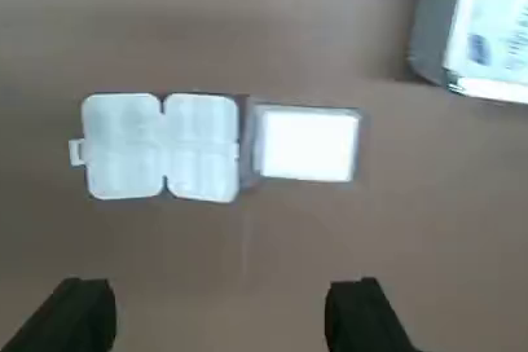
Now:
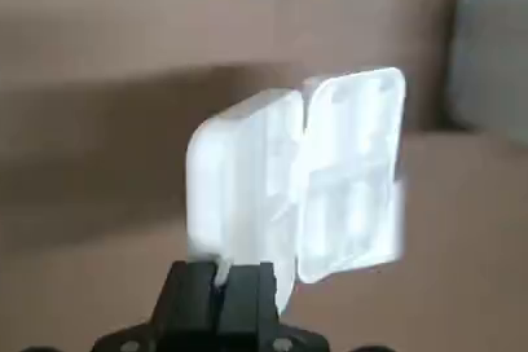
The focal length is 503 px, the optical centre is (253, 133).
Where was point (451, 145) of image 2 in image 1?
[418, 95]
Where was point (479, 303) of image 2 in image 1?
[440, 246]
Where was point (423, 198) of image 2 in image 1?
[388, 137]
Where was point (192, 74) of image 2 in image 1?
[197, 6]
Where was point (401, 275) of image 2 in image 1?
[363, 201]
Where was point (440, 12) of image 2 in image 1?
out of view
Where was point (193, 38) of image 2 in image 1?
out of view
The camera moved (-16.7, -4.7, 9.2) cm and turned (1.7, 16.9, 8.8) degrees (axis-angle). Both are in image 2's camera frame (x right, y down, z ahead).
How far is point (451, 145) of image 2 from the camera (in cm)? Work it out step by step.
In image 1: (418, 95)
Lens distortion: small
Without the rotation = (418, 95) rotated by (-1.7, -16.9, -8.8) degrees = (258, 99)
Shift in x = 258 - 451 = -193 px
Pixels from centre = 258 - 253 = 5 px
Depth = (focal length × move right - pixels from centre × move ahead) / shift = (503 × (-16.7) - 5 × 9.2) / (-193) = (-8400.1 - 46) / (-193) = -8446.1 / (-193) = 43.8 cm
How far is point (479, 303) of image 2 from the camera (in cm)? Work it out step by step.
In image 1: (440, 246)
Lens distortion: small
Without the rotation = (440, 246) rotated by (-1.7, -16.9, -8.8) degrees = (300, 237)
Shift in x = 300 - 479 = -179 px
Pixels from centre = 300 - 253 = 47 px
Depth = (focal length × move right - pixels from centre × move ahead) / shift = (503 × (-16.7) - 47 × 9.2) / (-179) = (-8400.1 - 432.4) / (-179) = -8832.5 / (-179) = 49.3 cm
